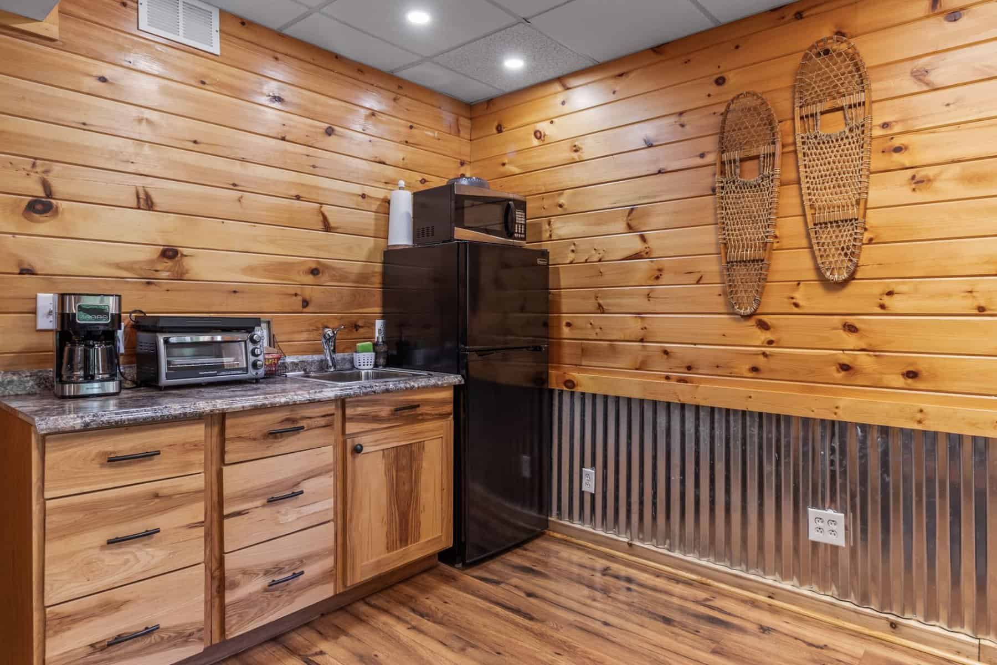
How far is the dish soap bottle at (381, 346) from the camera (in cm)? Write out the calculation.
Opposite edges: (379, 318), (382, 367)
True size ~ 25.7 cm
Apparent size = sqrt((382 - 379)**2 + (367 - 318)**2) = 49 px
Focal length ~ 590 px
Distance = focal length * true size / apparent size = 590 * 25.7 / 49 = 309.4 cm
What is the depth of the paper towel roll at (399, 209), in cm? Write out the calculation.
Opposite edges: (400, 180), (399, 246)
True size ~ 35.4 cm
Apparent size = sqrt((400 - 399)**2 + (246 - 180)**2) = 66 px
Distance = focal length * true size / apparent size = 590 * 35.4 / 66 = 316.5 cm
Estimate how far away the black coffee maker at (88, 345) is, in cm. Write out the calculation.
Opposite edges: (88, 293), (86, 397)
True size ~ 34.4 cm
Apparent size = sqrt((88 - 86)**2 + (397 - 293)**2) = 104 px
Distance = focal length * true size / apparent size = 590 * 34.4 / 104 = 195.2 cm
